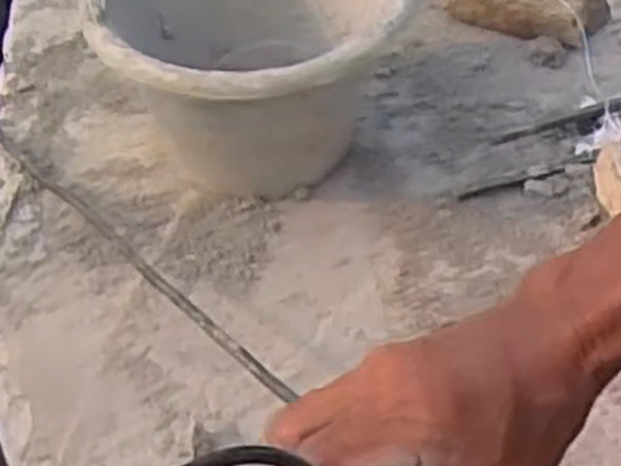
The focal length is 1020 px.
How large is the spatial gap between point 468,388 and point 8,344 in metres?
0.42

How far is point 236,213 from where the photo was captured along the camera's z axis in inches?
32.30

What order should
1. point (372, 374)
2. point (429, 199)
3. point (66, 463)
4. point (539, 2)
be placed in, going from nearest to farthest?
1. point (372, 374)
2. point (66, 463)
3. point (429, 199)
4. point (539, 2)

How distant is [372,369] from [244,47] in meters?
0.54

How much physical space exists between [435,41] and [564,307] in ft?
2.00

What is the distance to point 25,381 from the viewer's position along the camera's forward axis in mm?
692

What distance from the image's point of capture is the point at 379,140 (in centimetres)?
85.9

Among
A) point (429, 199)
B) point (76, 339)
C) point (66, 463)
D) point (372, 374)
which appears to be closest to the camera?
point (372, 374)

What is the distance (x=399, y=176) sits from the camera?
827 mm

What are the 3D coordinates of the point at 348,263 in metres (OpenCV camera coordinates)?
(0.029, 0.023, 0.766)

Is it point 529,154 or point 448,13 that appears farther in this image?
point 448,13

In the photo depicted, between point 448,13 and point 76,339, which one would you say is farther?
point 448,13

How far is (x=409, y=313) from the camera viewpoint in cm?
72.0

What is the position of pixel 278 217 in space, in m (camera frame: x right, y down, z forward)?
(-0.025, -0.013, 0.809)

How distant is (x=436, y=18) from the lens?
1.02m

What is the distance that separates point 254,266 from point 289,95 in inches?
5.78

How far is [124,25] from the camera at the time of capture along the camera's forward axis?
0.87m

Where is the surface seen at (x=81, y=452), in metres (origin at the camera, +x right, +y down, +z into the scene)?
(-0.143, 0.137, 0.650)

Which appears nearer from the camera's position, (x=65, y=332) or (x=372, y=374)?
(x=372, y=374)

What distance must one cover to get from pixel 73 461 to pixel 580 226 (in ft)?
1.32

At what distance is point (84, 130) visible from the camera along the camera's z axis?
0.91 metres

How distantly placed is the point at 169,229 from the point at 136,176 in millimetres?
79

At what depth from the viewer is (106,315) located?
29.13 inches
